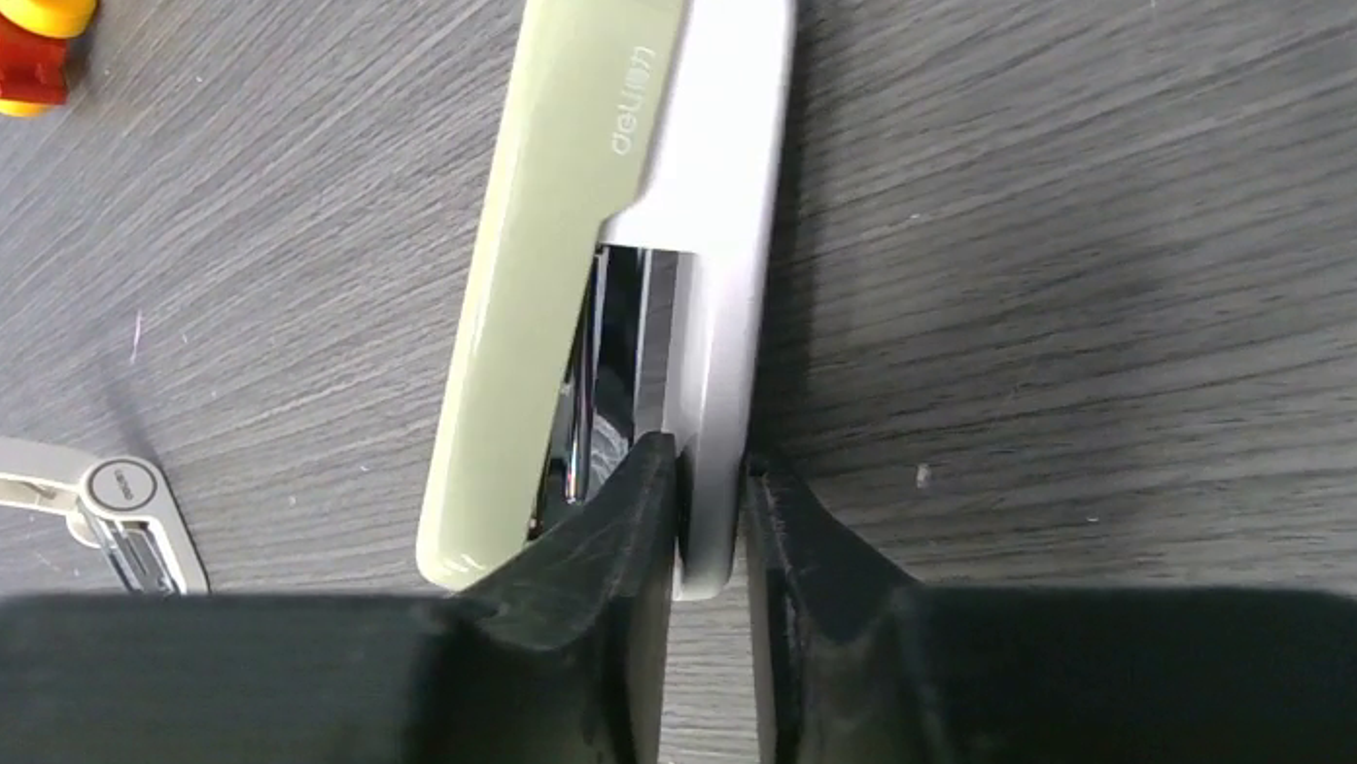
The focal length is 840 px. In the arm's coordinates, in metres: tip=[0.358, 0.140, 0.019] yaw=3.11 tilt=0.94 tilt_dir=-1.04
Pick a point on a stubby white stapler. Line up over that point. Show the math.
Stubby white stapler: pixel (107, 496)
Spot straight below the gripper: (746, 451)
Gap right in the picture ≈ -0.267 m
Gap up in the picture ≈ -0.051 m
Picture right, in the arm's axes = (cos(yaw), sin(yaw)) = (cos(3.11), sin(3.11)) = (-1.000, 0.032)
Picture up, in the arm's axes = (-sin(yaw), cos(yaw)) = (-0.032, -1.000)
Move = gap right × picture right + gap up × picture up = -0.267 × (-1.000, 0.032) + (-0.051) × (-0.032, -1.000) = (0.269, 0.042) m
Goal = tip + move = (0.358, 0.140) + (0.269, 0.042) = (0.627, 0.182) m
Length of the move = √(0.269² + 0.042²) = 0.272 m
Lined up before the move (within 0.02 m)? 0.272 ≥ 0.02, so no
